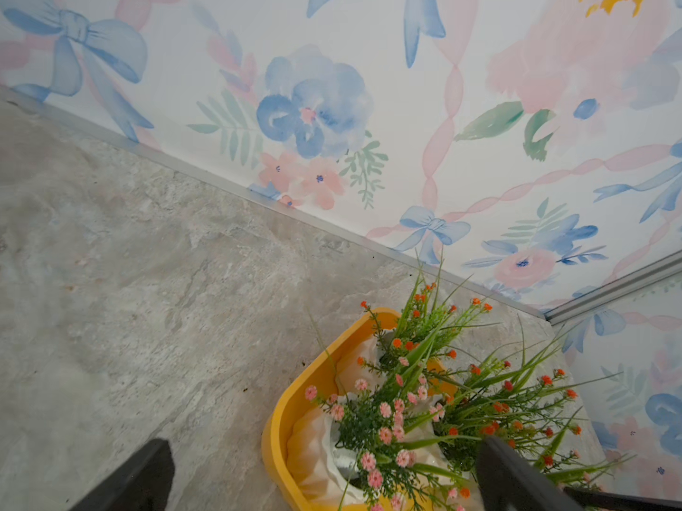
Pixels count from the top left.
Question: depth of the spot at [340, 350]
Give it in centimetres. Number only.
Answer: 36.4

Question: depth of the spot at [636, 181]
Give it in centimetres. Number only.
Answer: 55.0

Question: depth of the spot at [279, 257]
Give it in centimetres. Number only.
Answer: 45.5

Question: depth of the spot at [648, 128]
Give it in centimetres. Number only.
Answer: 48.2

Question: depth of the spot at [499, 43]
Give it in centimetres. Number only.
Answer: 38.9

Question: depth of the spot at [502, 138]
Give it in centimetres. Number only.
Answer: 48.1

